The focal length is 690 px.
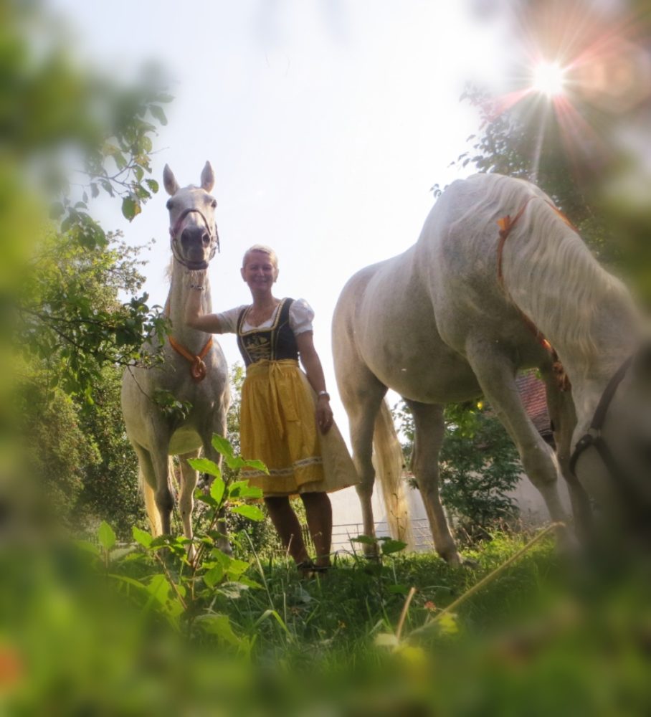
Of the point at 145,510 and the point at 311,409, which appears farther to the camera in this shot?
the point at 145,510

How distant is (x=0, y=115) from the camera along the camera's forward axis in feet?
0.67

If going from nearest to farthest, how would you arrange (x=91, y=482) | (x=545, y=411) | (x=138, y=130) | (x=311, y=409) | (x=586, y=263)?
(x=91, y=482)
(x=138, y=130)
(x=586, y=263)
(x=311, y=409)
(x=545, y=411)

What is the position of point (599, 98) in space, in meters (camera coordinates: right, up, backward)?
(0.19, 0.18, -0.47)

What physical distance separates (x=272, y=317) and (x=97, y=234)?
7.21ft

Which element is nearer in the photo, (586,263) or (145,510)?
(586,263)

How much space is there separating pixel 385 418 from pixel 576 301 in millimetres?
3272

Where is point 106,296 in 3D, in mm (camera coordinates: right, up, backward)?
(-1315, 372, -4137)

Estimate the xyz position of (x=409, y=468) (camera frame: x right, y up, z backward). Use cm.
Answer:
(64, -85, -531)

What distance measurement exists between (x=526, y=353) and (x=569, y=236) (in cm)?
106

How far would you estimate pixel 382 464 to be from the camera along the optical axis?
506 centimetres

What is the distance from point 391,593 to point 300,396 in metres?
1.55

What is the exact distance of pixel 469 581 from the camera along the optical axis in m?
2.83

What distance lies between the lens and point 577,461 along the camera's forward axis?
157 cm

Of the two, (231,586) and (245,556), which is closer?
(231,586)

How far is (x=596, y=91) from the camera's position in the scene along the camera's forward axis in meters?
0.55

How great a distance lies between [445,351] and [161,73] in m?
3.56

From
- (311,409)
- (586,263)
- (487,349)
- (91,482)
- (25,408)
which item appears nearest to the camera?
(25,408)

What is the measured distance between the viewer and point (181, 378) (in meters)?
4.49

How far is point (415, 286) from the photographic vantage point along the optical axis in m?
3.97

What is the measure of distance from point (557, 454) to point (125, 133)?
125 inches

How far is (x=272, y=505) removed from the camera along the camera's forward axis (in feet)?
12.7

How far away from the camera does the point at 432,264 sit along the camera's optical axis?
3.53m
